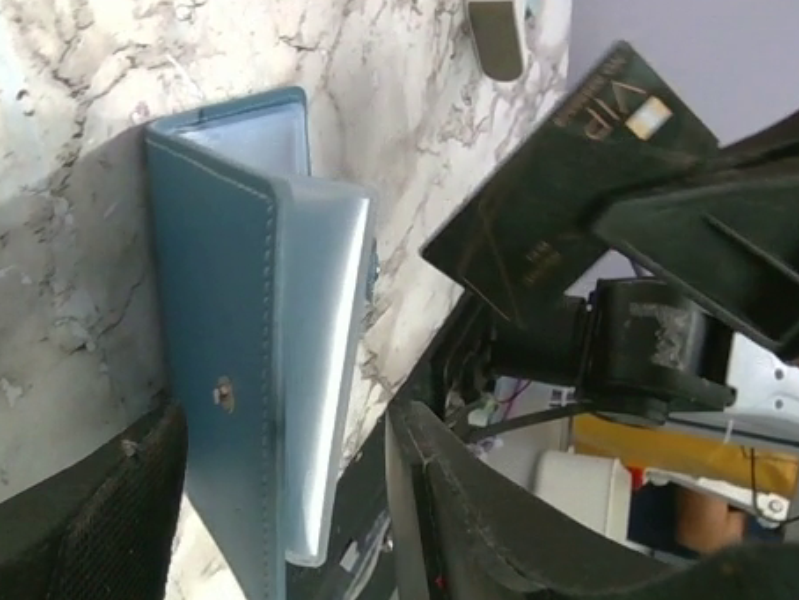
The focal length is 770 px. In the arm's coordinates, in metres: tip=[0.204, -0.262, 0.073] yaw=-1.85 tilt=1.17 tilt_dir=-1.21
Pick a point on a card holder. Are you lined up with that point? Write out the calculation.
Card holder: at (266, 266)
Going straight down, the gripper lands at: (40, 362)
Gap right in the picture ≈ 0.007 m
Gap up in the picture ≈ 0.028 m
Picture right, in the arm's axes = (cos(yaw), sin(yaw)) = (cos(-1.85), sin(-1.85)) = (-0.276, -0.961)
Picture up, in the arm's axes = (-sin(yaw), cos(yaw)) = (0.961, -0.276)
Move = gap right × picture right + gap up × picture up = 0.007 × (-0.276, -0.961) + 0.028 × (0.961, -0.276) = (0.025, -0.014) m
New position = tip + move = (0.204, -0.262) + (0.025, -0.014) = (0.229, -0.276) m
Distance to move = √(0.025² + (-0.014)²) = 0.029 m
Lined up (within 0.02 m)? 0.029 ≥ 0.02, so no
